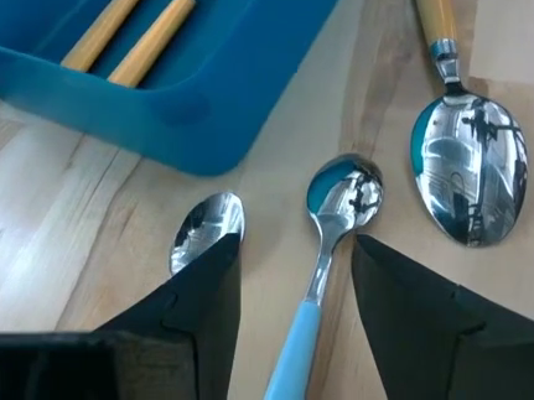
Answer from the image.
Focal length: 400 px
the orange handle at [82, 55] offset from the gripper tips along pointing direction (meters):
0.145
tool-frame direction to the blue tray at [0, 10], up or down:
up
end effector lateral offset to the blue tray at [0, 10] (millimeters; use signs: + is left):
162
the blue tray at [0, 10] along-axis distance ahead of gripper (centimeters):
15.3
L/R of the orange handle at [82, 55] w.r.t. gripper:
left
